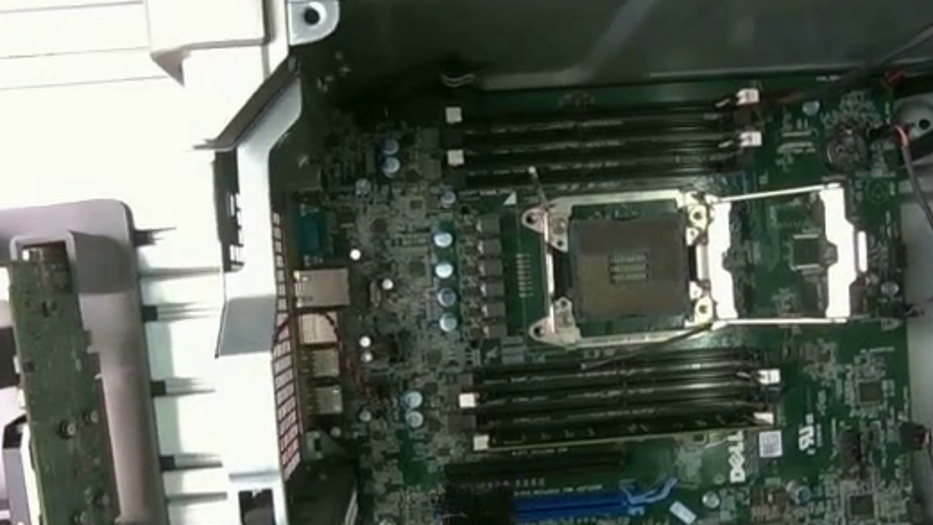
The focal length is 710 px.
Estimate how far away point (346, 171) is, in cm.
35.1
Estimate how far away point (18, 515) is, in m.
0.290
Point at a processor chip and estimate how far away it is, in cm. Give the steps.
Pixel: (627, 264)
Edge pixels: (571, 271), (686, 262)
Span in pixels = sqrt((686 - 571)**2 + (271 - 262)**2) = 115 px
Real span ~ 5.8 cm
Distance from the camera = focal length * real span / span in pixels = 710 * 5.8 / 115 = 35.8 cm
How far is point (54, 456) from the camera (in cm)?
30.0
